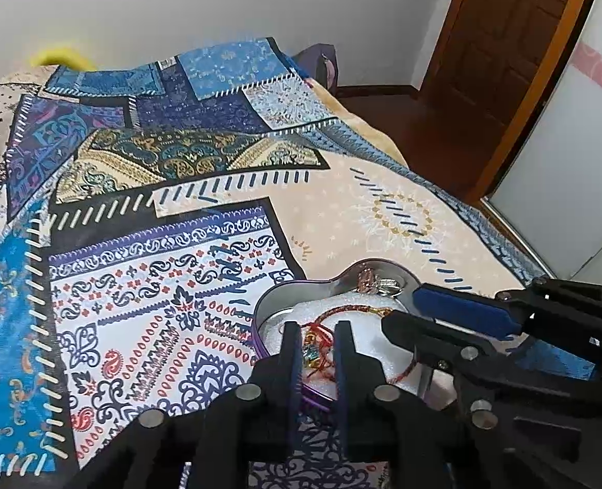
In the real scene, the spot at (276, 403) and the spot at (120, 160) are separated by 22.7 cm, point to point.
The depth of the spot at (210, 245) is 20.9 cm.
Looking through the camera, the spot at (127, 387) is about 14.4 cm away.
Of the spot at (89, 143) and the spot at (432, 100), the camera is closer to the spot at (89, 143).
